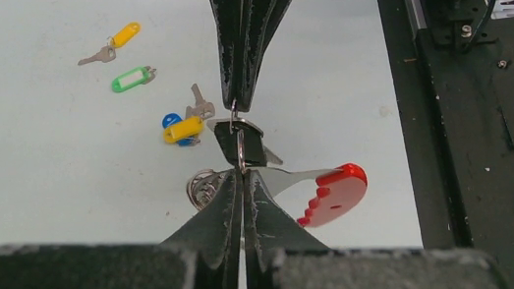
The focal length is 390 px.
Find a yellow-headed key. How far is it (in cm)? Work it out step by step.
Pixel: (190, 127)
Endpoints: (163, 136), (202, 123)
Size in the image = sqrt((202 - 163)^2 + (136 - 123)^2) = 41 px
Physical size ≈ 4.8 cm
Depth = focal length * physical size / size in the image = 390 * 4.8 / 41 = 45.7 cm
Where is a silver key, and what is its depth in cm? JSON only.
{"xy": [107, 53], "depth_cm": 51.7}
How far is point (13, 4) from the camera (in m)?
0.59
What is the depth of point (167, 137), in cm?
43.8
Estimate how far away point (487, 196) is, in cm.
36.3
